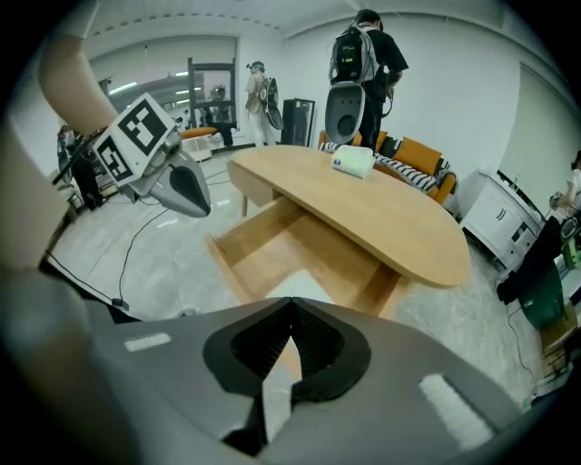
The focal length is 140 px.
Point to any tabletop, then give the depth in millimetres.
(381, 213), 266 millimeters
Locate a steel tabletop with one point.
No steel tabletop in this image
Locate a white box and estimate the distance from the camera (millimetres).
(353, 163), 414 millimeters
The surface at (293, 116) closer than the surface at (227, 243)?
No
